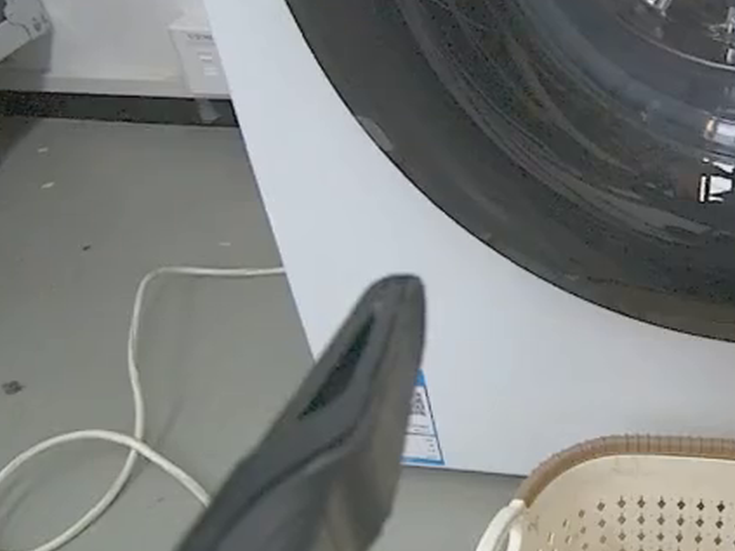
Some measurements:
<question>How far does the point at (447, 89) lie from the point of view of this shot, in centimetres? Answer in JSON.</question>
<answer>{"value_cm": 42.3}</answer>
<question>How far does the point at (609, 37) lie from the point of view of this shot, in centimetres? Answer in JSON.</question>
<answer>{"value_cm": 43.0}</answer>
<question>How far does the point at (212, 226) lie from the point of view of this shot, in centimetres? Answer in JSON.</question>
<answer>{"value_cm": 107.6}</answer>
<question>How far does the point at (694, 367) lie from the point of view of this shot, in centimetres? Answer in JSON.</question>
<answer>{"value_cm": 51.9}</answer>
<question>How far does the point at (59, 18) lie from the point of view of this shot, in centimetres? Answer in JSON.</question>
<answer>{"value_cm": 126.6}</answer>
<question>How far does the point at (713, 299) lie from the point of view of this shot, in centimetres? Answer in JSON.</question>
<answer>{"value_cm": 42.4}</answer>
